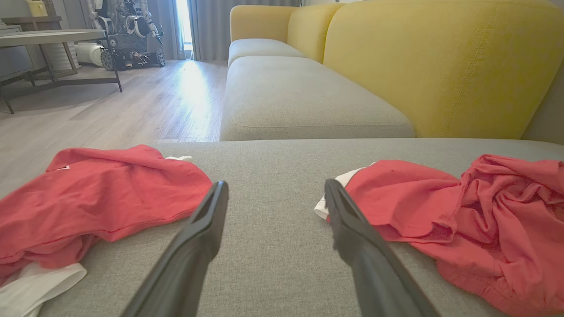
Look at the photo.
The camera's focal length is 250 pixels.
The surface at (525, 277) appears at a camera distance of 18.5 centimetres.
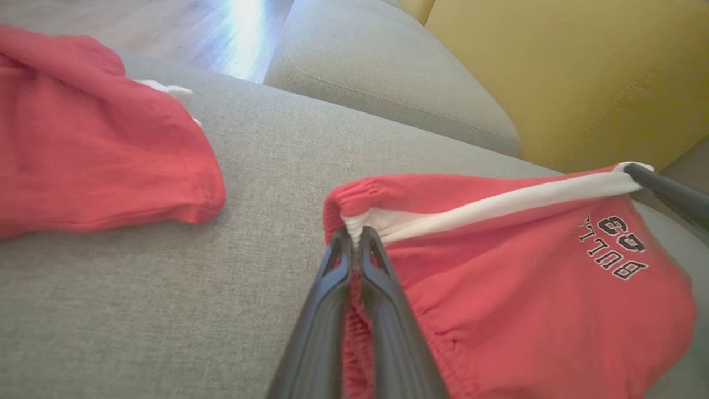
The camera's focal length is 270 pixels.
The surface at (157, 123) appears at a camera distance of 14.2 centimetres.
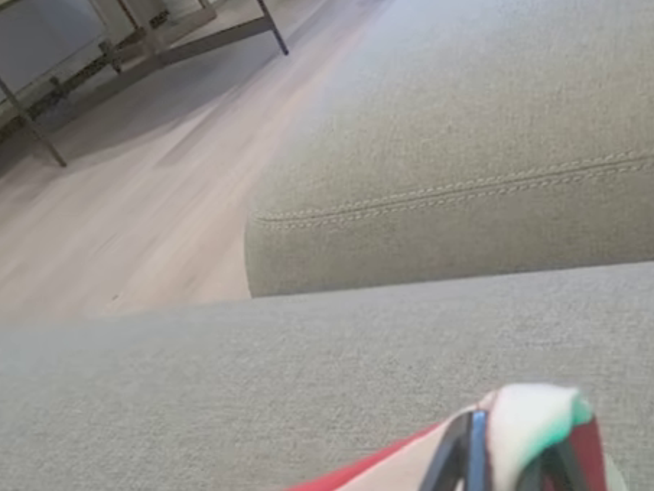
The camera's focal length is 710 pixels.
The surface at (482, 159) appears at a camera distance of 43.8 centimetres.
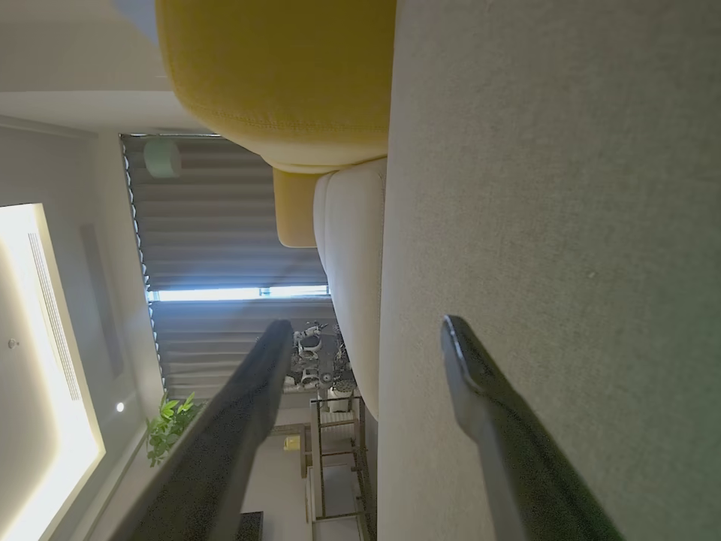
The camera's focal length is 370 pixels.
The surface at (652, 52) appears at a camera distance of 10.5 centimetres.
